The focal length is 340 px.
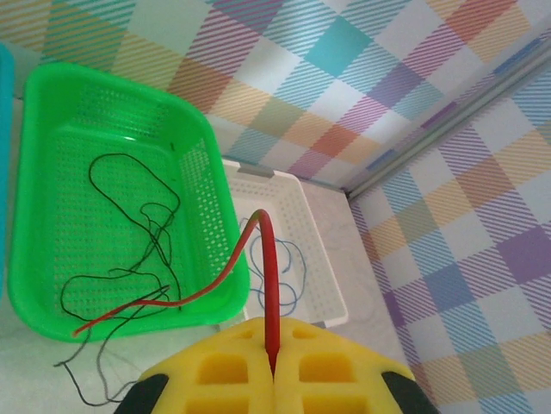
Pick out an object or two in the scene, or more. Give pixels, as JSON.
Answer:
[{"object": "red cable", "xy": [269, 259]}]

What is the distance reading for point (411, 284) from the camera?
826mm

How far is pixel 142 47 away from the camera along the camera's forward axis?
49.3 cm

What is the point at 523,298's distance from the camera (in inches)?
25.43

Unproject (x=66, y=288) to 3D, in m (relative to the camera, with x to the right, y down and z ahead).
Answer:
(-0.244, 0.096, 0.401)

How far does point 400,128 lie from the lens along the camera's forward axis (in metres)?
0.800

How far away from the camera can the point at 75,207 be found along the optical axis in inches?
18.01

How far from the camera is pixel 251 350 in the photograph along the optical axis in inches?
2.84

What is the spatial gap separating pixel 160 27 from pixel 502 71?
26.73 inches

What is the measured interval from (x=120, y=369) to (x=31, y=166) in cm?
25.1

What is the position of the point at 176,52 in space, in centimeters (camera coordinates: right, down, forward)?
(-14.3, -23.7, 51.2)

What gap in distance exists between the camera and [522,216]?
0.669 meters

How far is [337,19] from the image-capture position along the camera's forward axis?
0.523 metres

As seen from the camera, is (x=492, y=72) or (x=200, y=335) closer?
(x=200, y=335)

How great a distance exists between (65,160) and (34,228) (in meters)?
0.177

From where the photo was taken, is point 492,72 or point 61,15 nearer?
point 61,15

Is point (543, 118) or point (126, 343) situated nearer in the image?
point (126, 343)

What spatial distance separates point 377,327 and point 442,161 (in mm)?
420
